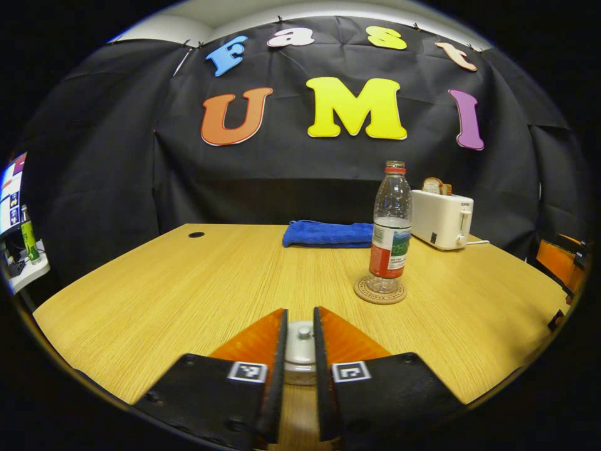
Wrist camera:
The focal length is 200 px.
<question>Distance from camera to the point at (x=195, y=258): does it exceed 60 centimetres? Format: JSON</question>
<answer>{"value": false}</answer>
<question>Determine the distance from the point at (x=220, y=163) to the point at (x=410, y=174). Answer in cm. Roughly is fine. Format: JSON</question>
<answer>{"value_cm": 67}</answer>
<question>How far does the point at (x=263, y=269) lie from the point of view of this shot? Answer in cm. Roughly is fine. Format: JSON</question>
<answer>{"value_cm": 36}</answer>
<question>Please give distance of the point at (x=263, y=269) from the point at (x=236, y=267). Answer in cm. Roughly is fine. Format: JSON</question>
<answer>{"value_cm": 5}</answer>
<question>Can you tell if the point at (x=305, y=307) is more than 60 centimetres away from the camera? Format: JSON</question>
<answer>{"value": false}</answer>
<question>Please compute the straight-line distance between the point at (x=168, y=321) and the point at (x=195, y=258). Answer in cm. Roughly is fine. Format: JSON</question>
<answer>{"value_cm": 22}</answer>
